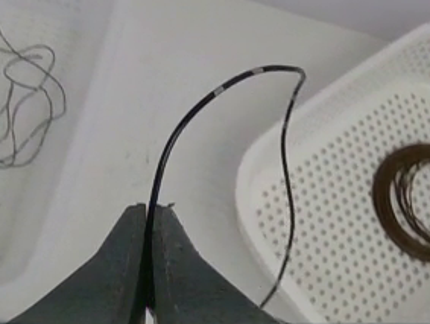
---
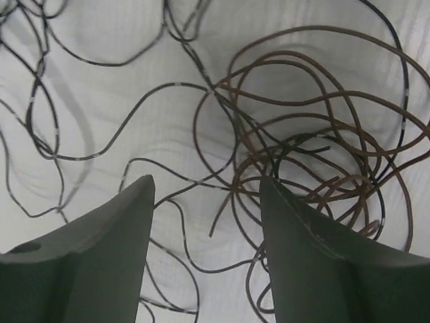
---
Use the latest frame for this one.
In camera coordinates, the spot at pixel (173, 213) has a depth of 20.6 cm.
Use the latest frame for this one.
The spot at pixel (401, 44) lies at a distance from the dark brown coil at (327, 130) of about 4.6 cm.
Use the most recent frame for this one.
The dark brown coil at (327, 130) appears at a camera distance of 15.9 cm.
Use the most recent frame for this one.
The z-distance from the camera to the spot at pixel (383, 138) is 15.2 cm.
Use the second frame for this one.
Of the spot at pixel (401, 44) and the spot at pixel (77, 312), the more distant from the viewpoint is the spot at pixel (401, 44).
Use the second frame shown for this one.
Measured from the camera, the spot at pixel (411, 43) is 13.6 cm away.
